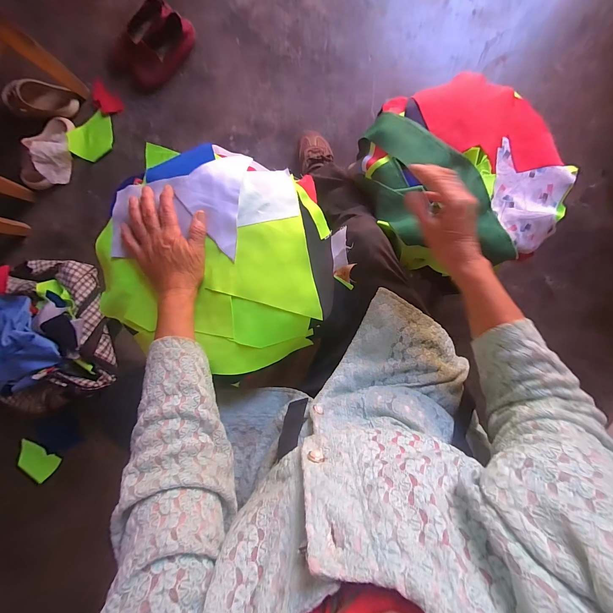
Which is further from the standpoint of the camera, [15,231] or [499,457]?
[15,231]

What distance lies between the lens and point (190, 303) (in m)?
0.399

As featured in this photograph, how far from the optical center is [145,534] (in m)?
0.251

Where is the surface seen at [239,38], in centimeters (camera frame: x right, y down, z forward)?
(-18.9, -76.3, 83.6)

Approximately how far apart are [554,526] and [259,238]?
15.48 inches

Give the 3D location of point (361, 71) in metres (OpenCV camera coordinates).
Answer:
(0.158, -0.672, 0.840)

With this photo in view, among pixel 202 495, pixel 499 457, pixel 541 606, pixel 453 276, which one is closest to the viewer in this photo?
pixel 541 606

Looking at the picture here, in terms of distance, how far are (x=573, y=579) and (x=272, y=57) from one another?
3.661ft

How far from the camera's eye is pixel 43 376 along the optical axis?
0.812 meters

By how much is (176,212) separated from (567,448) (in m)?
0.499

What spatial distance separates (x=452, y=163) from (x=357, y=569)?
0.550m

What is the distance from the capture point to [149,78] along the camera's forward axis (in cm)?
84.2

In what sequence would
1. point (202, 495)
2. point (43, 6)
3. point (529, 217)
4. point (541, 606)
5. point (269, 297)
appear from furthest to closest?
point (43, 6) > point (529, 217) > point (269, 297) > point (202, 495) > point (541, 606)

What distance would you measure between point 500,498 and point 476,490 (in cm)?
2.2

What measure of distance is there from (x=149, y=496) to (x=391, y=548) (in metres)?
0.219

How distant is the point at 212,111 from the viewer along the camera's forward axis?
85.7cm

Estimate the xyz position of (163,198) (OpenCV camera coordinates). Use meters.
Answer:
(-0.201, -0.152, 0.413)

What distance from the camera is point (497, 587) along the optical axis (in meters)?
0.176

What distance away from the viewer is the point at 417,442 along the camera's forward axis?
30.8 cm

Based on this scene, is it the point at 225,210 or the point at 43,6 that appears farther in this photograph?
the point at 43,6

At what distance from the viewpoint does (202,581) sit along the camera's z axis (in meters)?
0.230

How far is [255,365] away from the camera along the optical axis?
43.6 cm

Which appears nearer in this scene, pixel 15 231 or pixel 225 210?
pixel 225 210
